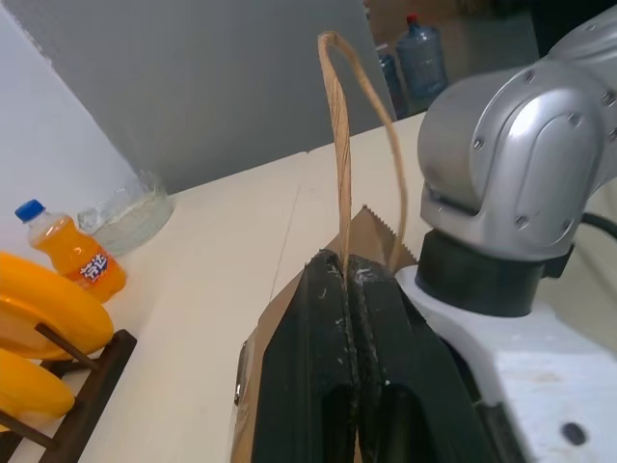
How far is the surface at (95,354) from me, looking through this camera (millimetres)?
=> ~398 millimetres
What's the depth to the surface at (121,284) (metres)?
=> ~0.515 metres
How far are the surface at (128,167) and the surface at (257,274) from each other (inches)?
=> ~19.1 inches
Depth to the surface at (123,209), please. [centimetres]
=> ~64.0 centimetres
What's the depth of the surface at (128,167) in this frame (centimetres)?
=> ~75.2 centimetres
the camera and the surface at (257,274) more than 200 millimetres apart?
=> Yes
